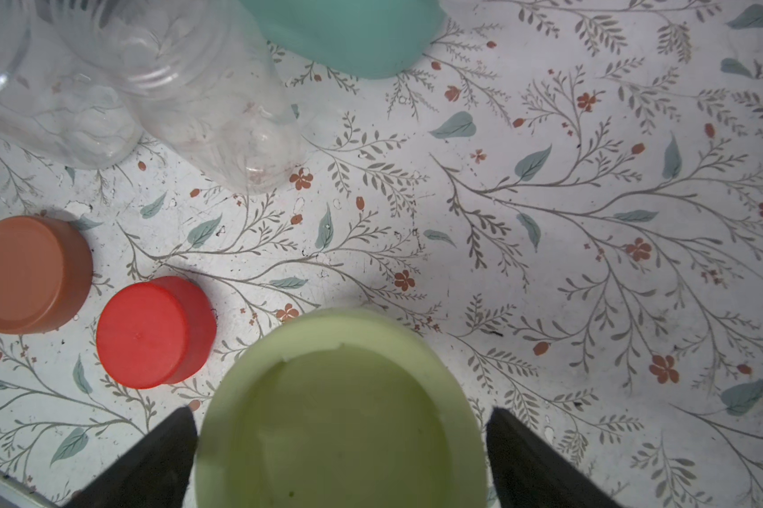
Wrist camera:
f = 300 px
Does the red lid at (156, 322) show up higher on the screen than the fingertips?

Yes.

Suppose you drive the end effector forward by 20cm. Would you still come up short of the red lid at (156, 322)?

No.

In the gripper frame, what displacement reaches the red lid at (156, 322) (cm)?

It's 12.3cm to the left, 3.6cm down and 9.4cm forward in the gripper's frame.

